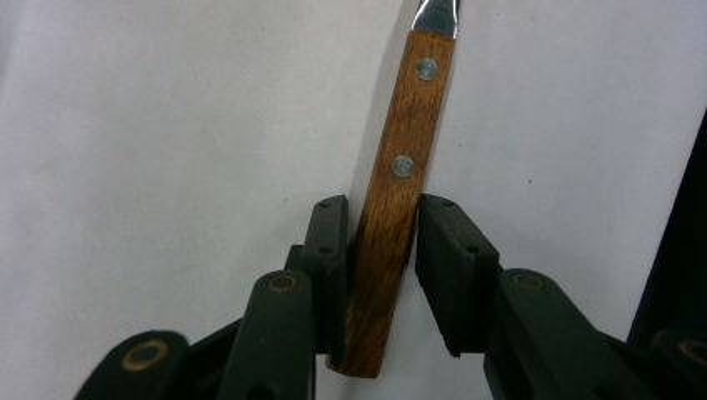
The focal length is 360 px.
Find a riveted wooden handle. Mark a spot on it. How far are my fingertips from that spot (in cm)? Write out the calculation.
Where the fingertips would meet: pixel (384, 224), depth: about 11.4 cm
Riveted wooden handle: pixel (386, 225), depth: about 9.2 cm
Forward = object depth - fingertip depth = 9.2 - 11.4 = -2.2 cm
Right of the fingertips: about -0.1 cm
Down from the fingertips: about -0.1 cm
Total distance = sqrt(forward^2 + right^2 + down^2) = sqrt((-2.2)^2 + (-0.1)^2 + (-0.1)^2) = 2.2 cm
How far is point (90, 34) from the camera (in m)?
0.110
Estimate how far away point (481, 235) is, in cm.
7.5
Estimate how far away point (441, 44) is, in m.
0.105
